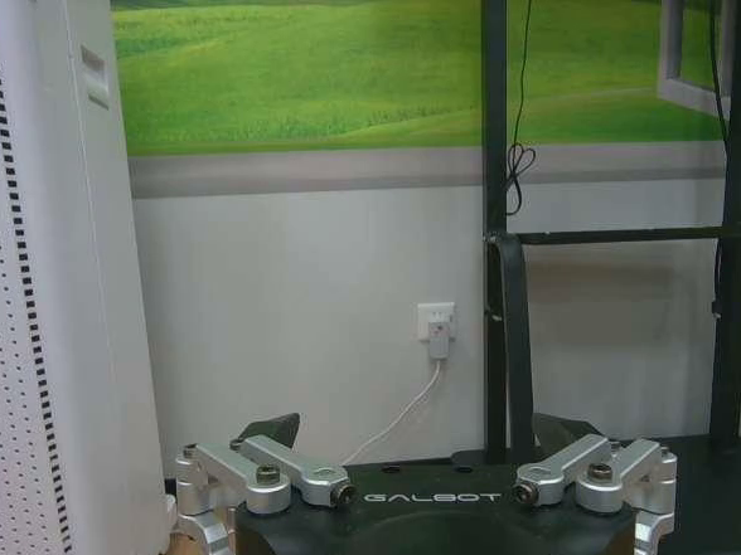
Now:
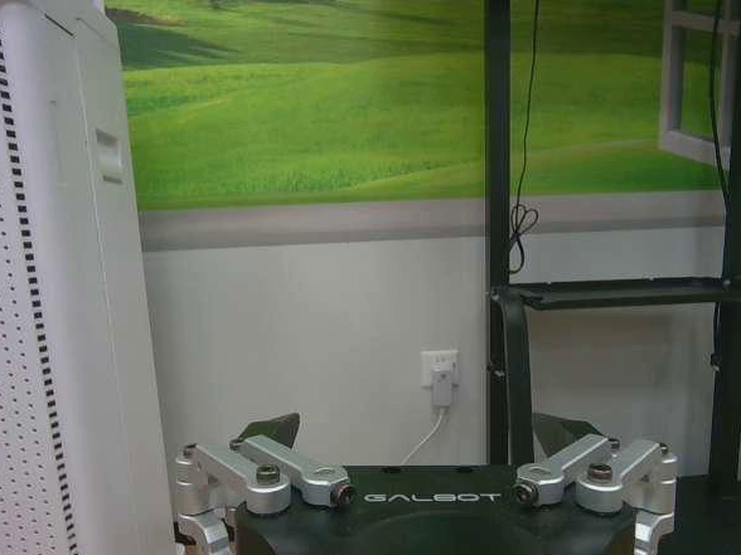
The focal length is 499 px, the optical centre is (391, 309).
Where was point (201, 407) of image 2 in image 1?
[192, 360]
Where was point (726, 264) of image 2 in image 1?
[727, 213]
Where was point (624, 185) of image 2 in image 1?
[623, 135]
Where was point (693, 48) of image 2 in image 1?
out of view
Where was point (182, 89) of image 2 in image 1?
[172, 31]
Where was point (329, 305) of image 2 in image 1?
[324, 255]
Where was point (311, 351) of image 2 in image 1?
[306, 303]
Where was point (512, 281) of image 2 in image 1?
[509, 226]
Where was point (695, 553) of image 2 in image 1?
[697, 499]
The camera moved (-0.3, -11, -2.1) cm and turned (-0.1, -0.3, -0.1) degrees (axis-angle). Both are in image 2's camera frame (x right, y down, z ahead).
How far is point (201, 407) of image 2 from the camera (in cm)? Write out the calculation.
In image 1: (192, 360)
Lens distortion: small
Without the rotation = (192, 360) rotated by (0.1, 0.3, 0.1) degrees = (195, 359)
Shift in y = 359 - 407 = -48 px
Pixels from centre = 359 - 309 = 50 px
Depth = (focal length × move down - pixels from centre × move ahead) / shift = (499 × (-11) - 50 × (-2.1)) / (-48) = (-5489 - (-105)) / (-48) = -5384 / (-48) = 112.2 cm
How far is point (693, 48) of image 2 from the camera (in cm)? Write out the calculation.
In image 1: out of view, so can't triangulate
Depth ≈ 109.0 cm
